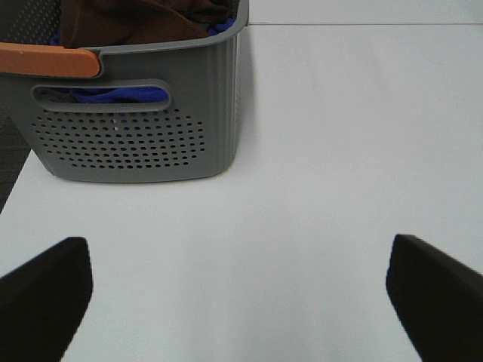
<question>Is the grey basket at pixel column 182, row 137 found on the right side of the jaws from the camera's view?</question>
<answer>nope</answer>
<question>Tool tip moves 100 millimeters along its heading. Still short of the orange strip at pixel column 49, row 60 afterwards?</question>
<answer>yep</answer>
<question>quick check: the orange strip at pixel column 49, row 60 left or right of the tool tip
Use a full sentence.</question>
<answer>To grasp the orange strip at pixel column 49, row 60, the jaws have to slide left.</answer>
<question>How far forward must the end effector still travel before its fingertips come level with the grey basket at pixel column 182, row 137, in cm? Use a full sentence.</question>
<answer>The grey basket at pixel column 182, row 137 lies ahead of the gripper tips, along the gripper axis, by 26.8 centimeters.</answer>
